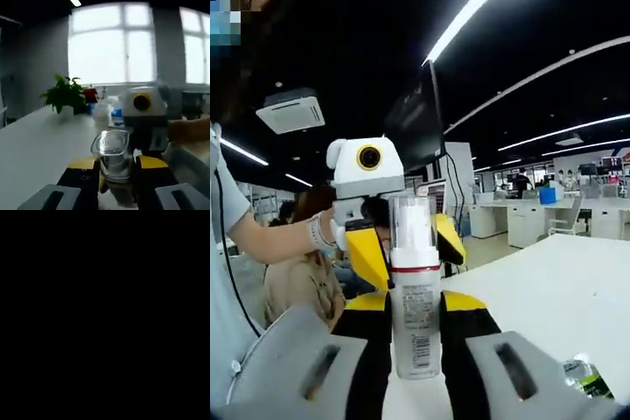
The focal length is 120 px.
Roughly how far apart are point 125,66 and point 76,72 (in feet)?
3.194

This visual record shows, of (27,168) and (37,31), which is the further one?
(37,31)

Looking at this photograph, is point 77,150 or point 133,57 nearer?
point 77,150

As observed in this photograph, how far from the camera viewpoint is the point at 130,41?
2.126 meters

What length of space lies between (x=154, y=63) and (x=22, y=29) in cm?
322.4

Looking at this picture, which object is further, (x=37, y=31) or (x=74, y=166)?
(x=37, y=31)

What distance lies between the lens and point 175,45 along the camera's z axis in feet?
6.409

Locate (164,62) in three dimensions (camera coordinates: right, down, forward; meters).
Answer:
(1.122, -0.820, 2.081)

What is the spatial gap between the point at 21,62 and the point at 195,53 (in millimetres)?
3869

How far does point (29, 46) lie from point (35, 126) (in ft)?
7.652

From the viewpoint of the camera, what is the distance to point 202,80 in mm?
1994

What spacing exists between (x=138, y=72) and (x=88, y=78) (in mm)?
990

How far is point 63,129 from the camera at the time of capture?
84.5cm

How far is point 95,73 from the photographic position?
2.366 metres

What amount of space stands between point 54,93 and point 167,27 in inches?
92.85

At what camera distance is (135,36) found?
208.7 cm

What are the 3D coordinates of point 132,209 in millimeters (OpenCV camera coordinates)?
(71, 300, 259)

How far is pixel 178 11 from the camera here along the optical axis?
1.717 metres

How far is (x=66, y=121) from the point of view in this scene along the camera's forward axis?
0.989m

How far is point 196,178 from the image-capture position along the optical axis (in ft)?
0.701

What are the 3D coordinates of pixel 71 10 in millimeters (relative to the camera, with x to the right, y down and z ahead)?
(-773, -2045, 2064)

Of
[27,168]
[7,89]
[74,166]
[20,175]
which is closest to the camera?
[74,166]

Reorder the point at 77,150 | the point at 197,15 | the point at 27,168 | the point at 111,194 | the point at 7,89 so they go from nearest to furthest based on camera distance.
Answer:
1. the point at 111,194
2. the point at 27,168
3. the point at 77,150
4. the point at 197,15
5. the point at 7,89
